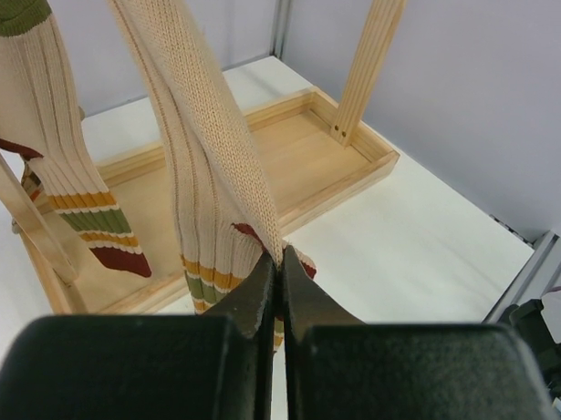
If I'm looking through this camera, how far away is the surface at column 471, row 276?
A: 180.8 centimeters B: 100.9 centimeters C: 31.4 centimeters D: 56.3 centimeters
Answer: D: 56.3 centimeters
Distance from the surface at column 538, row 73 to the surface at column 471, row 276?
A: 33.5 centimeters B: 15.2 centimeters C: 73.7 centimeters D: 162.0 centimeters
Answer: A: 33.5 centimeters
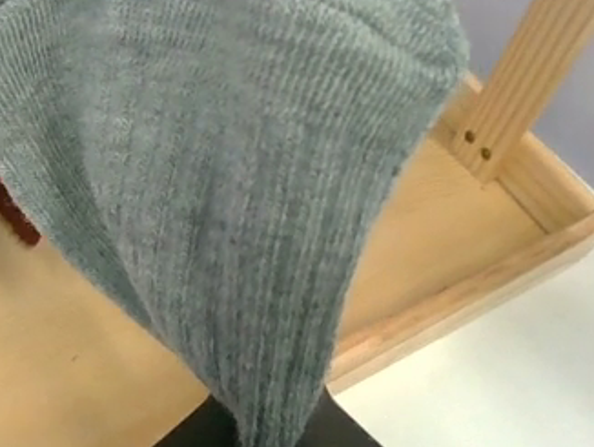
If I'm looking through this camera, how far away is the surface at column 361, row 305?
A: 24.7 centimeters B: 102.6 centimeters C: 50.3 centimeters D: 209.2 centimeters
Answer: C: 50.3 centimeters
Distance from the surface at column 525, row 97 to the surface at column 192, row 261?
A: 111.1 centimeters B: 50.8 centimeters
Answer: B: 50.8 centimeters
